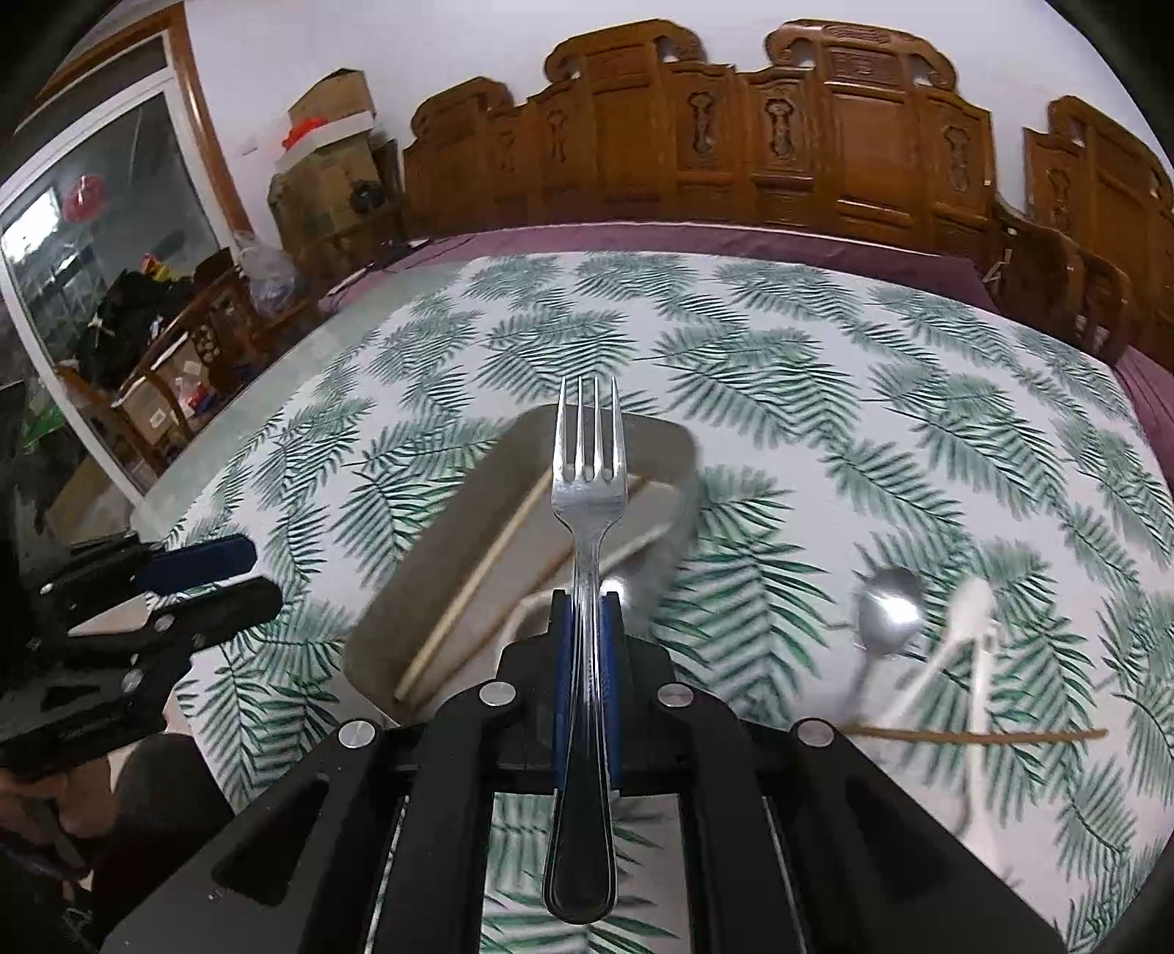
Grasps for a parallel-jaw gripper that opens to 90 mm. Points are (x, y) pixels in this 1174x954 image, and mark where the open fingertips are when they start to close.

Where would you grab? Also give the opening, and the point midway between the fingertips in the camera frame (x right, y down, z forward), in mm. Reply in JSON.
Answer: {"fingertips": [[848, 582], [927, 648]], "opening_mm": 61, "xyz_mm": [163, 64, 197]}

